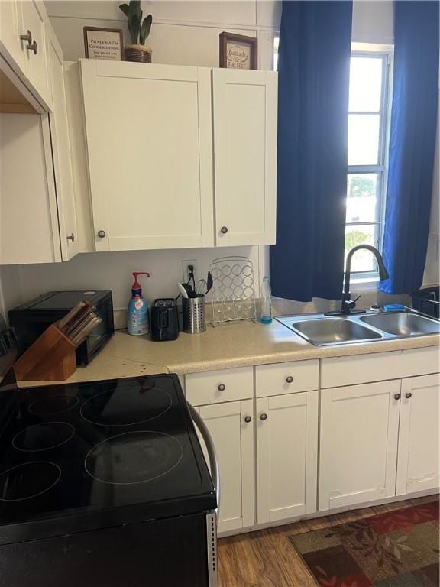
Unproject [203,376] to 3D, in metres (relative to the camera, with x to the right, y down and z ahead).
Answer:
(-0.07, 0.34, 1.74)

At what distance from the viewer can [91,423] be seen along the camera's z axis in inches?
49.6

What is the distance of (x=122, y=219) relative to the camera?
1.82 metres

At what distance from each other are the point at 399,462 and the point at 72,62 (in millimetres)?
2334

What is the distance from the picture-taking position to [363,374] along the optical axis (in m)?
1.93

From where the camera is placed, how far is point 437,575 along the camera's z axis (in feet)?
5.69

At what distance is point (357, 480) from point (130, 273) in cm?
153

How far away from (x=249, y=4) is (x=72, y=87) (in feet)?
3.49

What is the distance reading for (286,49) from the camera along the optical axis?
6.91 ft

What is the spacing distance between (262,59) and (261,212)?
34.3 inches

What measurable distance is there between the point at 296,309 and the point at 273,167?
2.84 feet

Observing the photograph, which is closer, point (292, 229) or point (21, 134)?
point (21, 134)

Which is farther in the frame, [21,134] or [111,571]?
[21,134]

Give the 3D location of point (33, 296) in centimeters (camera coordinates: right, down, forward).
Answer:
(-93, 2, 209)

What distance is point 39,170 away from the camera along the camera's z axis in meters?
1.46

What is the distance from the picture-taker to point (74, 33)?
194 centimetres

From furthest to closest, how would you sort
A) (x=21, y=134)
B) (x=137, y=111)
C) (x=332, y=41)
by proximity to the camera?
(x=332, y=41), (x=137, y=111), (x=21, y=134)

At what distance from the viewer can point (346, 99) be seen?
223cm

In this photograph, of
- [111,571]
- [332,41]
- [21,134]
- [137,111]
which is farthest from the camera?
[332,41]

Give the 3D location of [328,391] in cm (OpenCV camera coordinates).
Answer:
(49, 44, 190)

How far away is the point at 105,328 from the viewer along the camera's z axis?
6.43 feet

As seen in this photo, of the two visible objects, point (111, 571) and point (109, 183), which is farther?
point (109, 183)

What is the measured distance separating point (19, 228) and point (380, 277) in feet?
5.74
